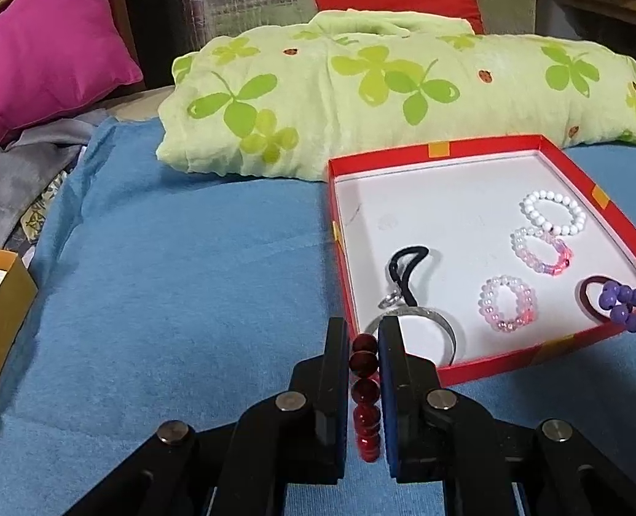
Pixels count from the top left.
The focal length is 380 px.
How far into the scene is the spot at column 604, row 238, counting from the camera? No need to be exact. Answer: about 28 cm
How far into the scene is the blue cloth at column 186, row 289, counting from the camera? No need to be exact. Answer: about 33 cm
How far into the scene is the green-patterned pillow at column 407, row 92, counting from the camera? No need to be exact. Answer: about 40 cm
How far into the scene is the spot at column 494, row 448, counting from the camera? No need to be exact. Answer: about 6 cm
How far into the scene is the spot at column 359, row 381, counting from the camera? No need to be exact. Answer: about 12 cm
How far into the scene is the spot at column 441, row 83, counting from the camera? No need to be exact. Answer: about 40 cm
